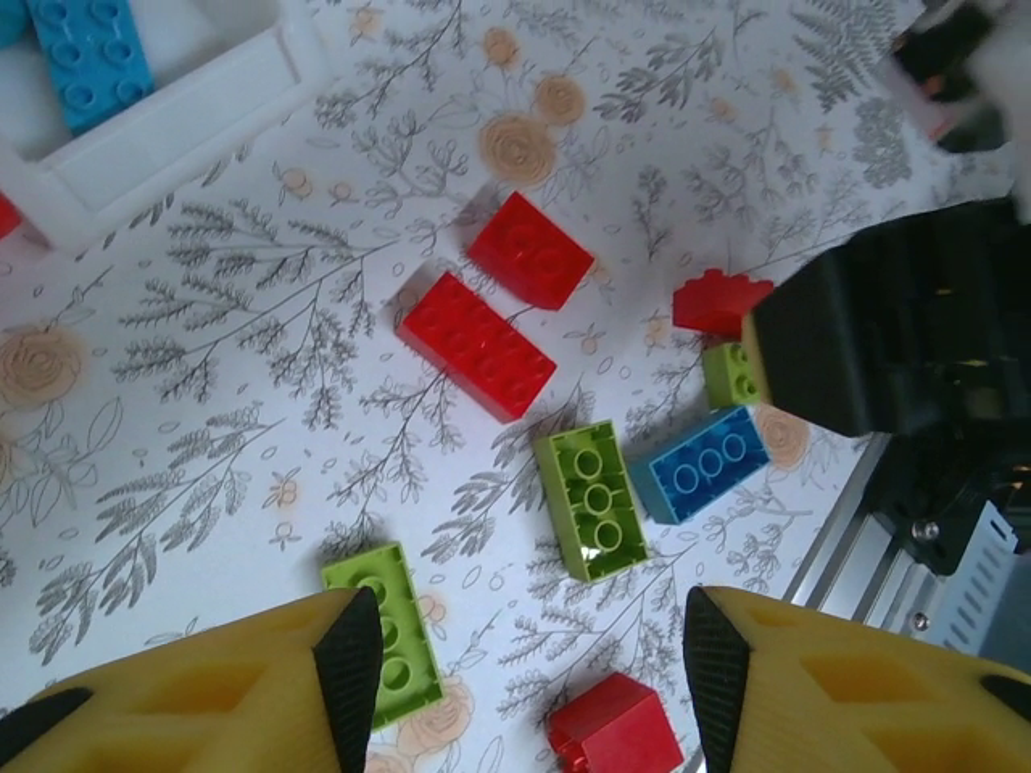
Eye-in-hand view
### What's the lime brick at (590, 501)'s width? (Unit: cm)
Approximately 3.7 cm.

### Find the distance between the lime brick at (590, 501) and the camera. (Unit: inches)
Approximately 11.0 in.

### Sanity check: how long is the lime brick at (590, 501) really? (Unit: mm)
Approximately 63 mm.

